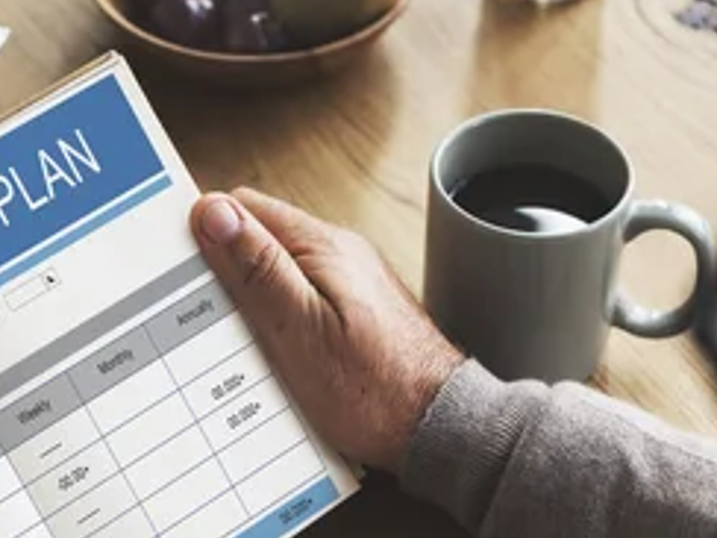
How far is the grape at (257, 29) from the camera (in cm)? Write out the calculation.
Edges: (223, 38), (284, 38)
Real size ≈ 3.6 cm
Apparent size = 284 - 223 = 61 px
Focal length ≈ 1860 px
Depth = focal length × real size / apparent size = 1860 × 3.6 / 61 = 109.8 cm
